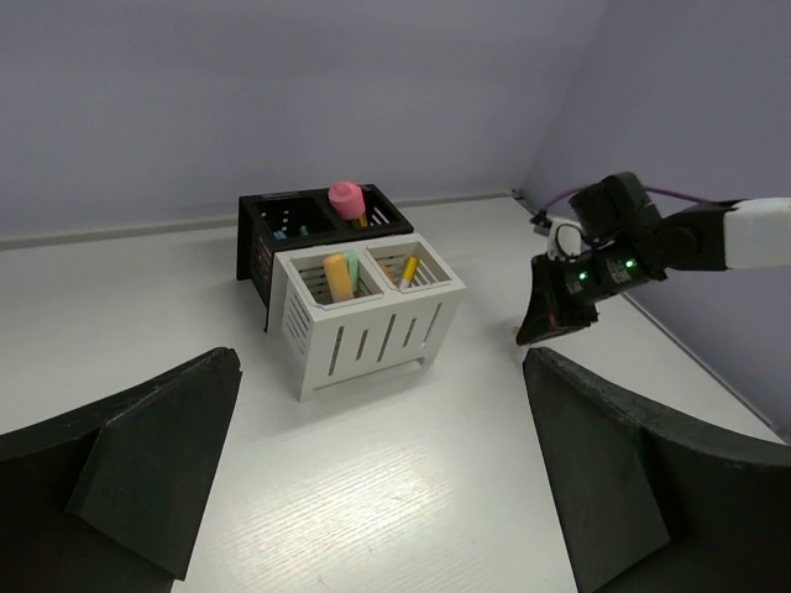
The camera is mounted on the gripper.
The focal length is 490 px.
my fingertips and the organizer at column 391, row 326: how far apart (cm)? 37.6 cm
